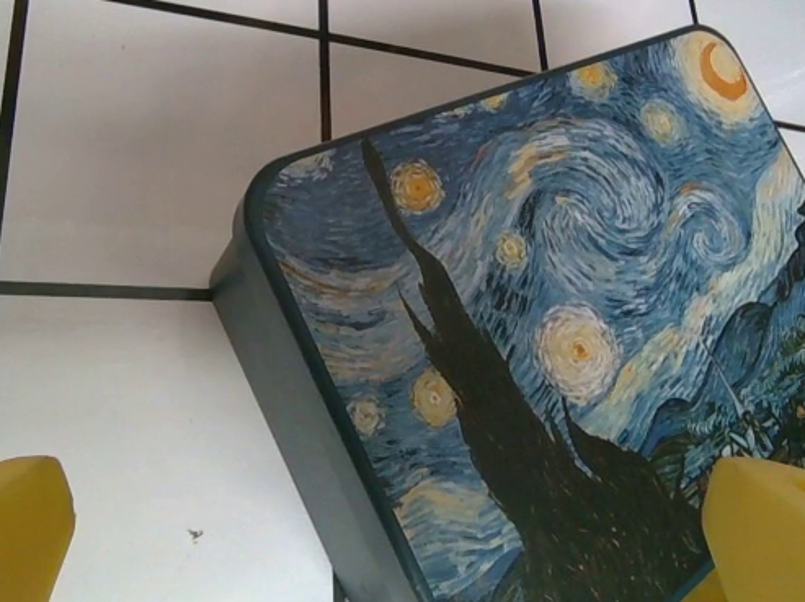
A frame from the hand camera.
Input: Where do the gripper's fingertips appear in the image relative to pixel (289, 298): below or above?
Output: below
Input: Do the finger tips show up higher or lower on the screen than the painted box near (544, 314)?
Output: lower
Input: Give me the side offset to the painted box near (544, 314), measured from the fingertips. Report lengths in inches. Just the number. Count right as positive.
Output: +1.5
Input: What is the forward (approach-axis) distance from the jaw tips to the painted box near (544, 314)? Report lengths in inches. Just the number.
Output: 2.4
